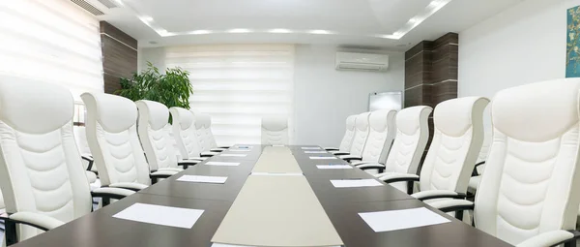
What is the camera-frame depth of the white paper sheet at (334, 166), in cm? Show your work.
Opposite edges: (316, 166), (352, 166)
True span across the line of sight ≈ 27.1 cm
Span in the image = 352 - 316 = 36 px
Focal length ≈ 270 px
Depth = focal length * true span / span in the image = 270 * 27.1 / 36 = 203.2 cm
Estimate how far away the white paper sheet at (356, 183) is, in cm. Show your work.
Opposite edges: (331, 183), (381, 182)
True span across the line of sight ≈ 26.4 cm
Span in the image = sqrt((381 - 331)^2 + (183 - 182)^2) = 50 px
Depth = focal length * true span / span in the image = 270 * 26.4 / 50 = 142.6 cm
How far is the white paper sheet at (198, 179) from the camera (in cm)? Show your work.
Opposite edges: (178, 177), (226, 180)
True span across the line of sight ≈ 26.8 cm
Span in the image = sqrt((226 - 178)^2 + (180 - 177)^2) = 48 px
Depth = focal length * true span / span in the image = 270 * 26.8 / 48 = 150.8 cm
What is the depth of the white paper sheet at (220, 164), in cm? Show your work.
Opposite edges: (205, 163), (240, 164)
True span across the line of sight ≈ 28.1 cm
Span in the image = sqrt((240 - 205)^2 + (164 - 163)^2) = 35 px
Depth = focal length * true span / span in the image = 270 * 28.1 / 35 = 216.8 cm
